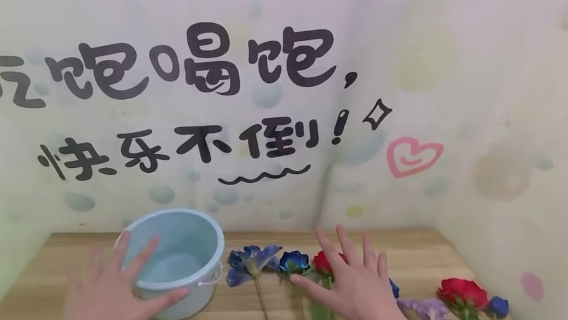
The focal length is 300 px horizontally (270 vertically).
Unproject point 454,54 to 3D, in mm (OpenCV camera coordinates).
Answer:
(314, -218, 589)

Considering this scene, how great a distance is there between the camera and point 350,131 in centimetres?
62.9

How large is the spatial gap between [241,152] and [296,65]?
216 mm

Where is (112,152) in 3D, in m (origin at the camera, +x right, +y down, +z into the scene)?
(-0.338, -0.017, 0.548)

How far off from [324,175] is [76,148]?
1.696 feet

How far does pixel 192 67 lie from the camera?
1.595 feet

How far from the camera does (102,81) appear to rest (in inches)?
18.11

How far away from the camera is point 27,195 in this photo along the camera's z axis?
590 millimetres

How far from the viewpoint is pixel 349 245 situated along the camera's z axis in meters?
0.523

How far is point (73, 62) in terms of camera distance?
0.431 m

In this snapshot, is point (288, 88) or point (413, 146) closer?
point (288, 88)

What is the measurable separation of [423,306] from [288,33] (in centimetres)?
59.1

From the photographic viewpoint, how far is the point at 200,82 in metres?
0.503

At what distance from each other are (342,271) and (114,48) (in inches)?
20.42

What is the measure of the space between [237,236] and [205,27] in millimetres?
554

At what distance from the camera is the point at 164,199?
664 millimetres

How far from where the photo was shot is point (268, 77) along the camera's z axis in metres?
0.511

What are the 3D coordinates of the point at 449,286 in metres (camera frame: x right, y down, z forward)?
(0.328, 0.280, 0.655)

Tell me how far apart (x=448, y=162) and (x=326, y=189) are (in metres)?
0.276
